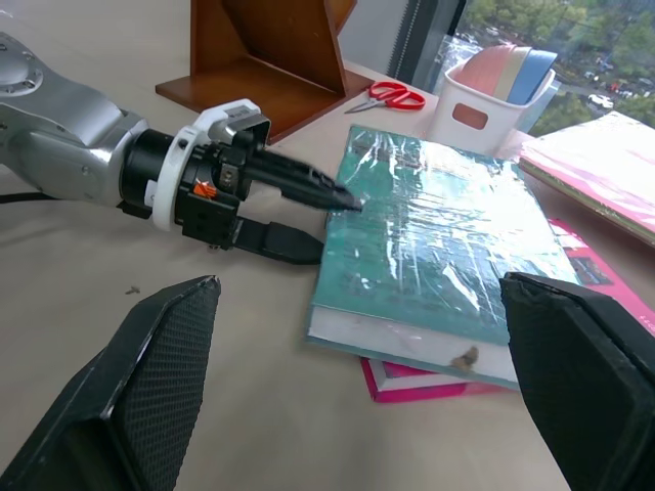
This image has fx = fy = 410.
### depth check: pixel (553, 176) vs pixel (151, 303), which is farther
pixel (553, 176)

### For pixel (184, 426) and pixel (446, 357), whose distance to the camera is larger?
pixel (446, 357)

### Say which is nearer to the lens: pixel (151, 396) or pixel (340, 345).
pixel (151, 396)

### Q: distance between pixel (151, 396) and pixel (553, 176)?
approximately 0.477 meters

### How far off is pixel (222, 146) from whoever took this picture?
approximately 0.245 meters

